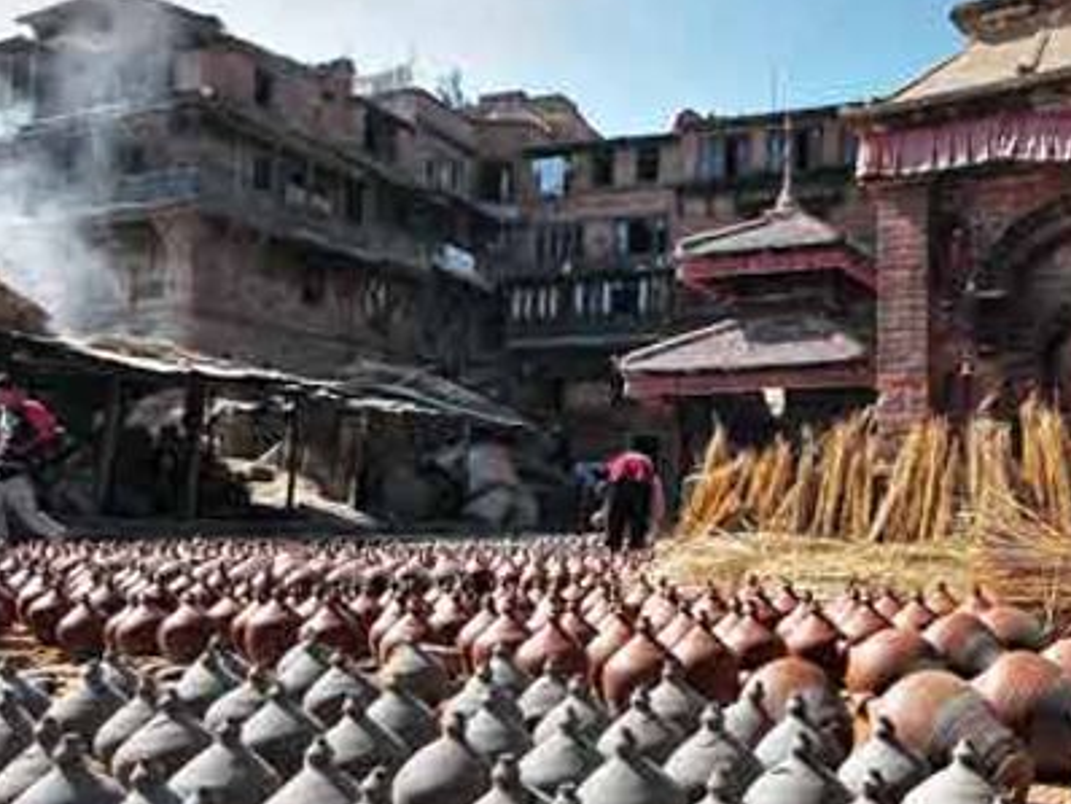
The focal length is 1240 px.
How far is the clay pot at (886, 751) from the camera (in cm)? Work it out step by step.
Endpoints: (872, 720), (930, 774)
True size ≈ 20.4 cm
Size in pixels = √((930 − 872)² + (774 − 720)²) = 79 px
Distance = focal length × true size ÷ size in pixels = 1240 × 20.4 ÷ 79 = 320.2 cm
